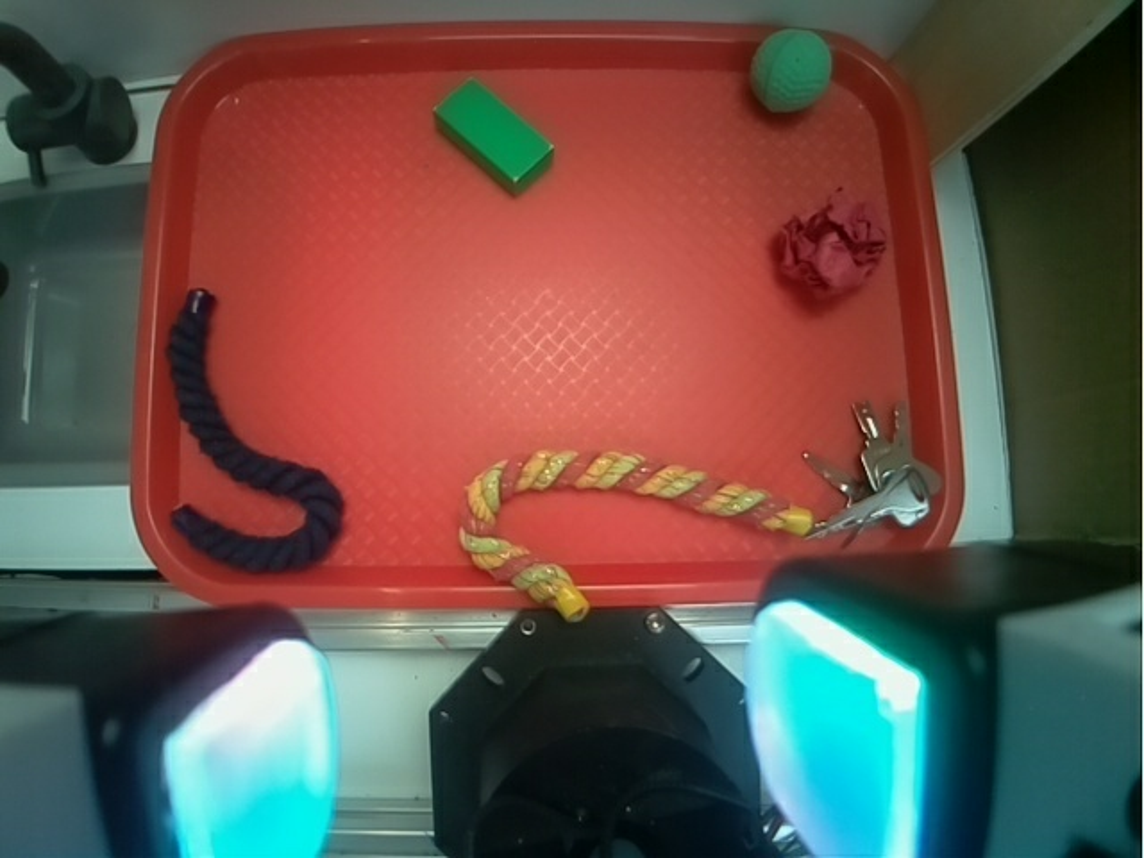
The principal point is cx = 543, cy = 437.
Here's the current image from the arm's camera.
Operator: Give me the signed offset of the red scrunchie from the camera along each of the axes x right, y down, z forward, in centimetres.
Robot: (14.1, -9.4, 28.5)
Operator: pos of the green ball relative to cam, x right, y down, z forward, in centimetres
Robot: (12.5, -18.6, 28.6)
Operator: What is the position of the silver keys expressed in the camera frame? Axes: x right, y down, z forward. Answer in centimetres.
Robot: (16.6, 2.2, 29.1)
